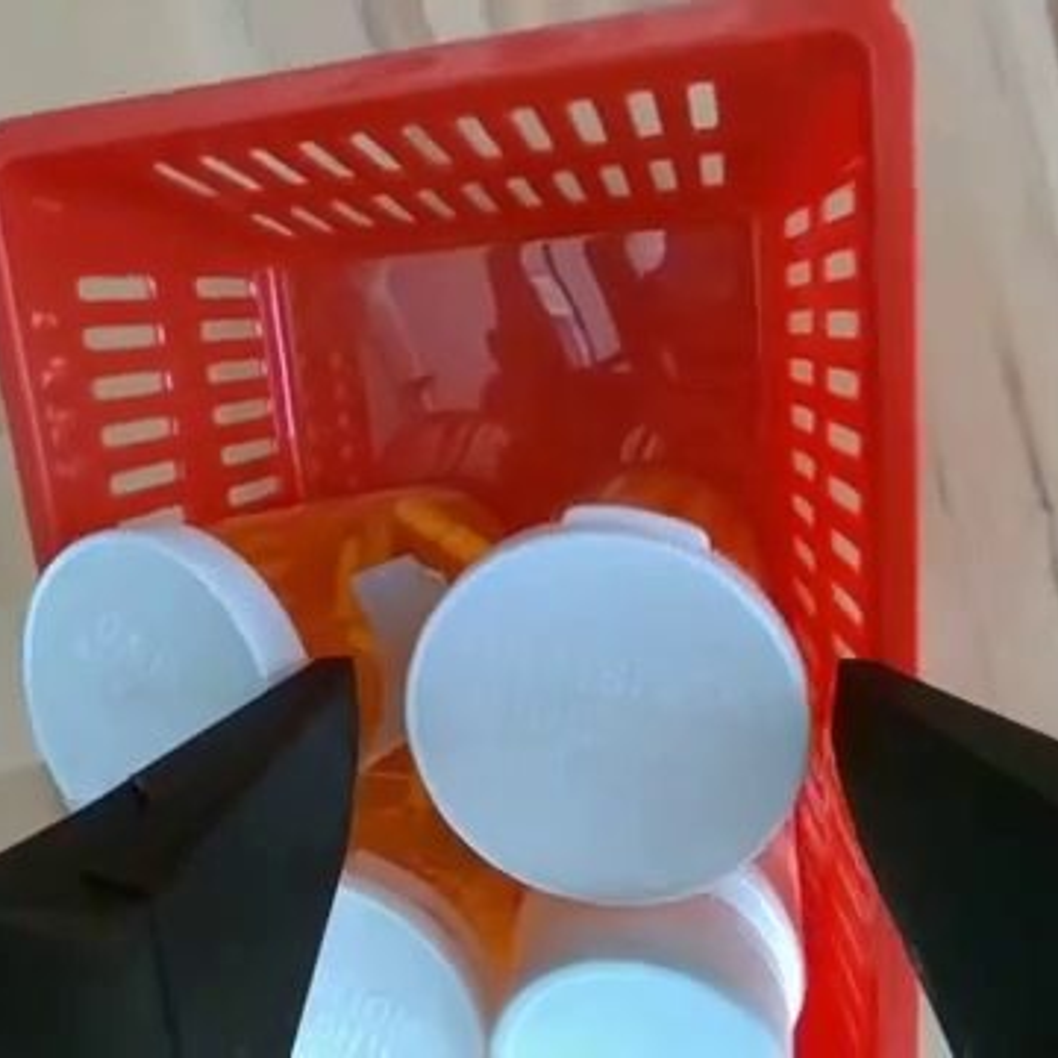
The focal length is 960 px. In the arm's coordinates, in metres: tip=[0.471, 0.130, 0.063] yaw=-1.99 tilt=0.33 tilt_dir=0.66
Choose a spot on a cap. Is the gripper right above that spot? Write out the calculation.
Cap: pixel (160, 627)
Going straight down, the gripper lands at: (610, 695)
Gap right in the picture ≈ -0.049 m
Gap up in the picture ≈ 0.008 m
Picture right, in the arm's axes = (cos(yaw), sin(yaw)) = (cos(-1.99), sin(-1.99)) = (-0.407, -0.913)
Picture up, in the arm's axes = (-sin(yaw), cos(yaw)) = (0.913, -0.407)
Move = gap right * picture right + gap up * picture up = -0.049 * (-0.407, -0.913) + 0.008 * (0.913, -0.407) = (0.027, 0.041) m
New position = tip + move = (0.471, 0.130) + (0.027, 0.041) = (0.498, 0.171) m
Distance to move = sqrt(0.027^2 + 0.041^2) = 0.049 m
Lined up (within 0.02 m)? 0.049 >= 0.02, so no
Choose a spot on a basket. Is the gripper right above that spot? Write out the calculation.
Basket: pixel (506, 265)
Going straight down, the gripper lands at: (610, 695)
Gap right in the picture ≈ -0.031 m
Gap up in the picture ≈ 0.052 m
Picture right, in the arm's axes = (cos(yaw), sin(yaw)) = (cos(-1.99), sin(-1.99)) = (-0.407, -0.913)
Picture up, in the arm's axes = (-sin(yaw), cos(yaw)) = (0.913, -0.407)
Move = gap right * picture right + gap up * picture up = -0.031 * (-0.407, -0.913) + 0.052 * (0.913, -0.407) = (0.060, 0.007) m
New position = tip + move = (0.471, 0.130) + (0.060, 0.007) = (0.531, 0.137) m
Distance to move = sqrt(0.060^2 + 0.007^2) = 0.060 m
Lined up (within 0.02 m)? 0.060 >= 0.02, so no
